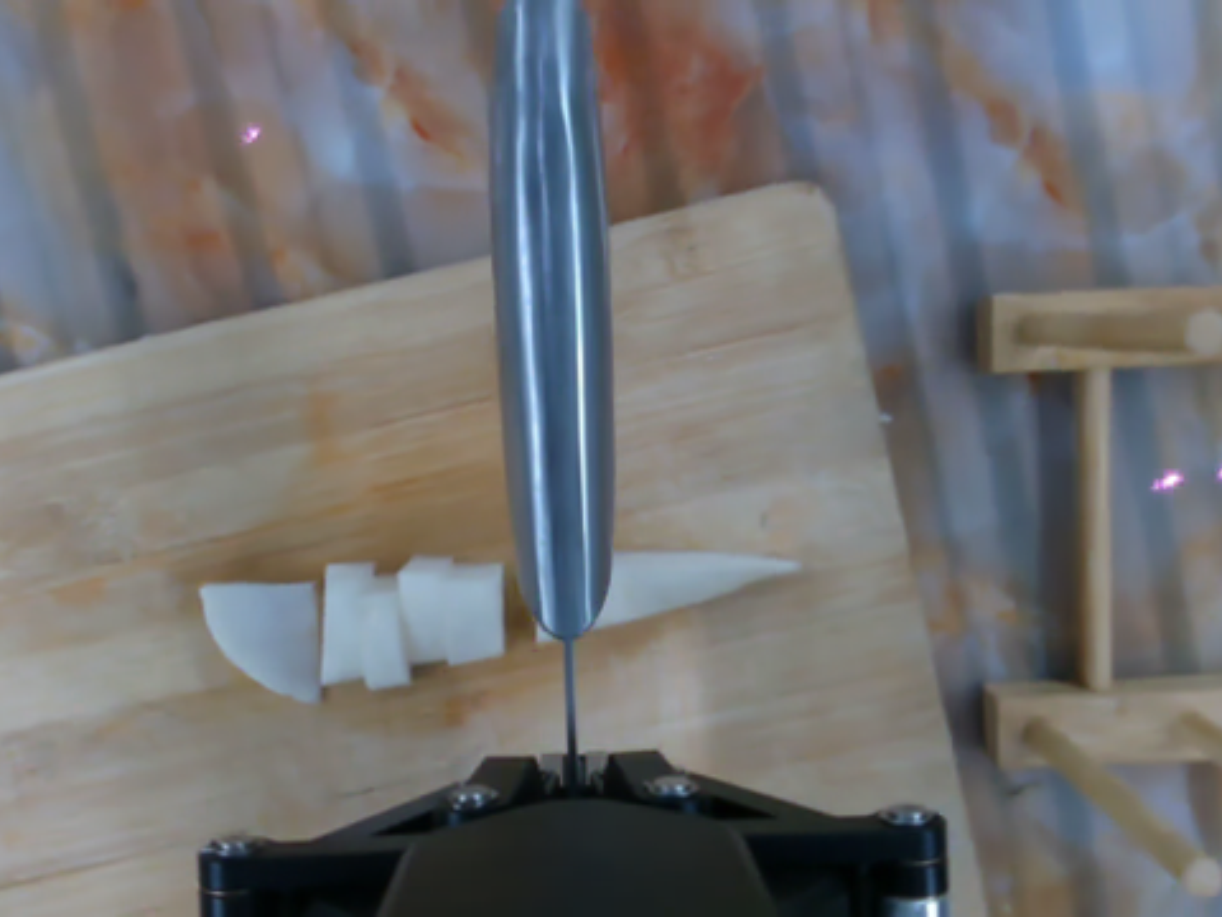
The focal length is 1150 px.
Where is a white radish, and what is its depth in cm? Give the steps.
Pixel: (258, 615)
Edges: (217, 643), (316, 643)
Apparent span = 316 - 217 = 99 px
True span ≈ 2.7 cm
Depth = focal length · true span / apparent span = 1150 · 2.7 / 99 = 31.4 cm
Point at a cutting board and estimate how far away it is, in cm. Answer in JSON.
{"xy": [21, 737], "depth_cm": 33.4}
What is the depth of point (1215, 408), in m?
0.339
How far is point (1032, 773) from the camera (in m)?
0.349
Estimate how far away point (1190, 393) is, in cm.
33.8
